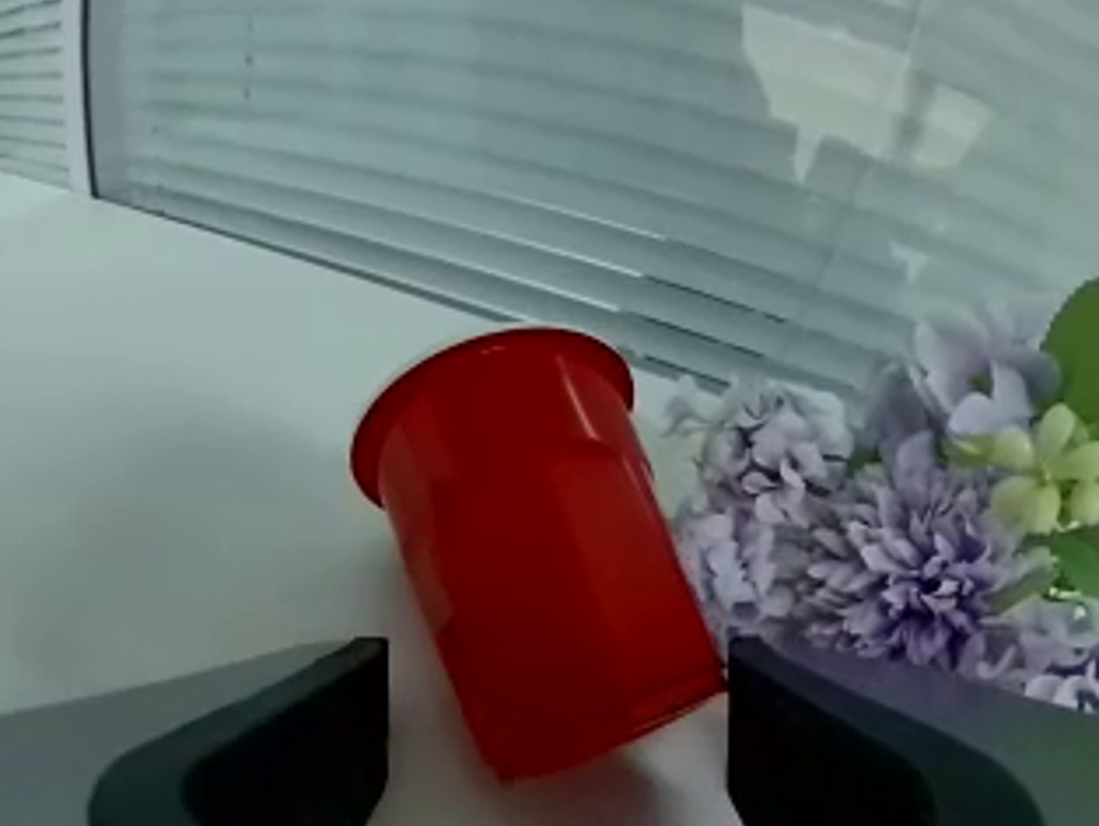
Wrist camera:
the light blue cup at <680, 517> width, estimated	Not found
red cup (x, y)	<533, 530>
